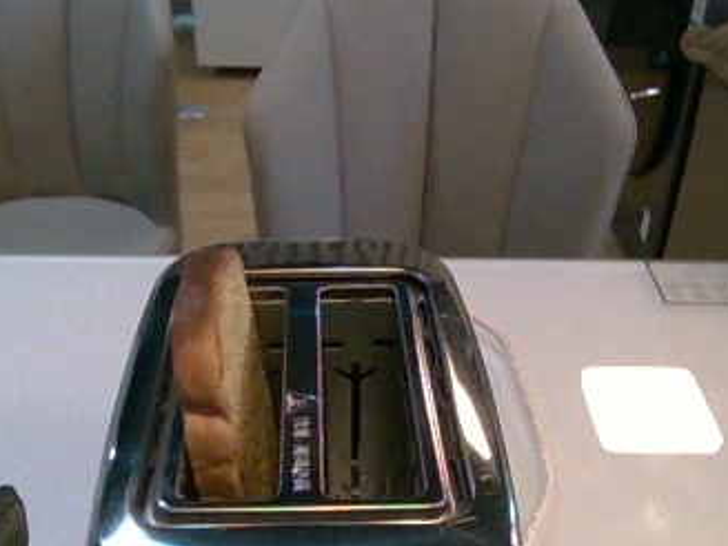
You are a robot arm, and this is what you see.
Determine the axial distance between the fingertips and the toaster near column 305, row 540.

About 14.4 centimeters.

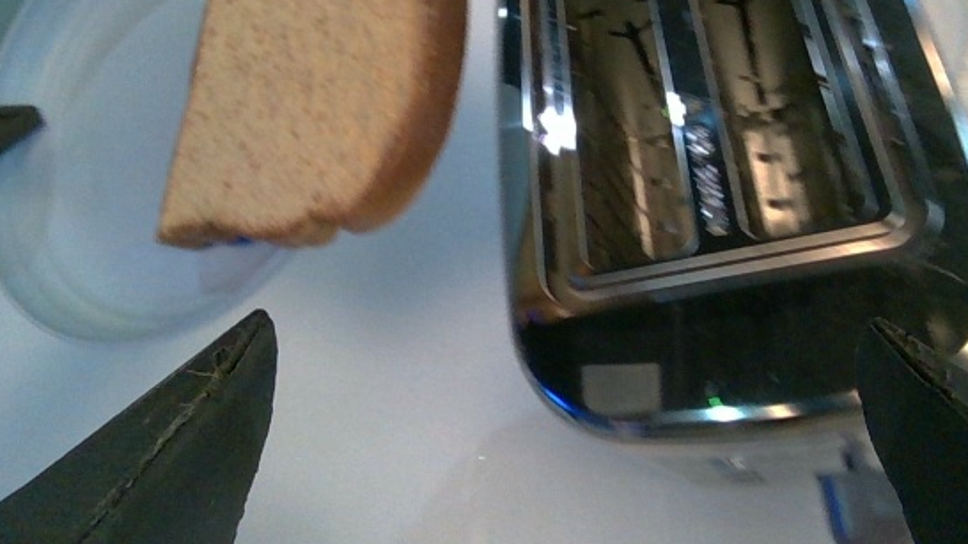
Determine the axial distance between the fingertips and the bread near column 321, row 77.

About 14.5 centimeters.

